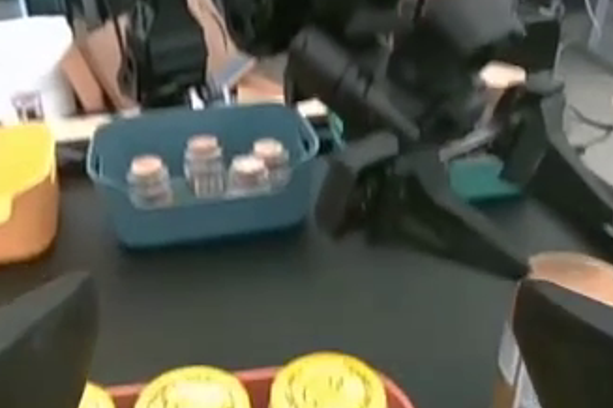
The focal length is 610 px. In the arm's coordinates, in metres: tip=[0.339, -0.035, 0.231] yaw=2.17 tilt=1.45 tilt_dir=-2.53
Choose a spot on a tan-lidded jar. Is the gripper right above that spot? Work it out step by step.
Tan-lidded jar: pixel (580, 274)
Spot straight below the gripper: below the picture
Error right in the picture ~ 0.149 m
Error up in the picture ~ 0.176 m
Picture right, in the arm's axes = (cos(yaw), sin(yaw)) = (cos(2.17), sin(2.17)) = (-0.564, 0.826)
Picture up, in the arm's axes = (-sin(yaw), cos(yaw)) = (-0.826, -0.564)
Move = error right * picture right + error up * picture up = 0.149 * (-0.564, 0.826) + 0.176 * (-0.826, -0.564) = (-0.229, 0.024) m
Target = tip + move = (0.339, -0.035) + (-0.229, 0.024) = (0.110, -0.011) m
Length of the move = sqrt((-0.229)**2 + 0.024**2) = 0.230 m
Lined up (within 0.02 m)? 0.230 >= 0.02, so no
